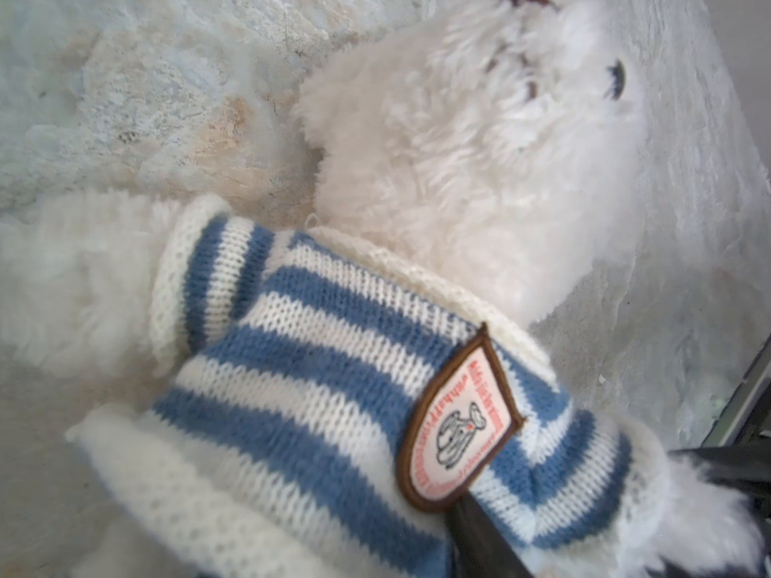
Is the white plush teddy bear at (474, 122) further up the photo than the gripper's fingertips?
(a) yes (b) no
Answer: a
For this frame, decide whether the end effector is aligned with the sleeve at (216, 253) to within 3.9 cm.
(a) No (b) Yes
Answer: a
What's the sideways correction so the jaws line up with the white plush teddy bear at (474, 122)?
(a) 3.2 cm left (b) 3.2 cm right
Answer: b
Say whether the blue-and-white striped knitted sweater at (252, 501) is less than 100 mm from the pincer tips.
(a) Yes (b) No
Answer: a
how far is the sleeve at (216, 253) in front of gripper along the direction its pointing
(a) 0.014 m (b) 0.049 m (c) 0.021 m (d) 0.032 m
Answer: d
